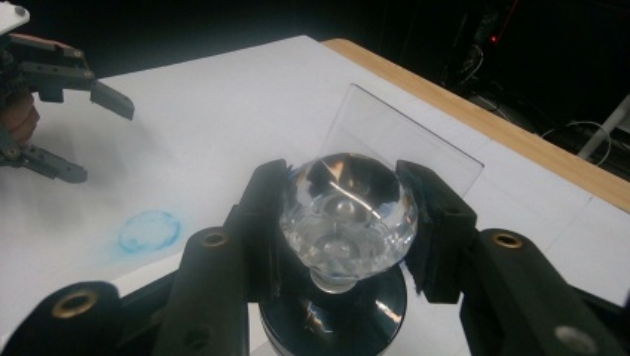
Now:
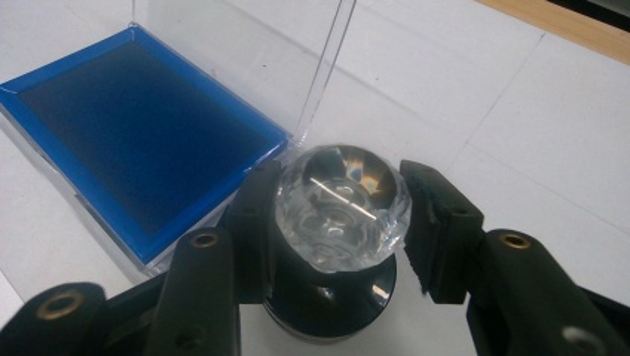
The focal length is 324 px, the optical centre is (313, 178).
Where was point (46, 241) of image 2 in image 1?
hidden
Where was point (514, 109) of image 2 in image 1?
[566, 251]
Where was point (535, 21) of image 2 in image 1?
[587, 183]
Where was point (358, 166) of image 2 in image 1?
moved
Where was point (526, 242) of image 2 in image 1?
on the gripper
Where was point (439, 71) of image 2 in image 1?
[509, 215]
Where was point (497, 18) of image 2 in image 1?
[554, 180]
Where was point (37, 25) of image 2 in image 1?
[254, 147]
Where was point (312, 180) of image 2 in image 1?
moved
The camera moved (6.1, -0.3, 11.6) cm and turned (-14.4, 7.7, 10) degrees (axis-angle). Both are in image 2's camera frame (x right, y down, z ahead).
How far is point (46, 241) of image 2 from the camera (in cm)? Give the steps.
Same point in image 1: hidden, so can't triangulate
Depth by eye: about 13.8 cm
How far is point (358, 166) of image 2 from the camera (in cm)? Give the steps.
Same point in image 1: it moved, so can't triangulate
Depth by eye: about 9.1 cm
